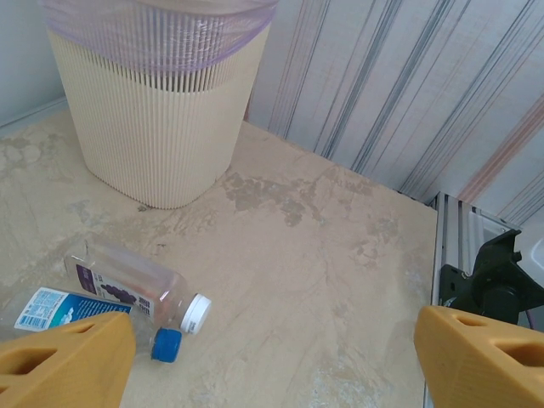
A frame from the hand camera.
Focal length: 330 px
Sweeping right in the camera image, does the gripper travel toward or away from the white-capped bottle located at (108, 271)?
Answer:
Away from
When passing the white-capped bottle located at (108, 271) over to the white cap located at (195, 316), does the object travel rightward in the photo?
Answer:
Yes
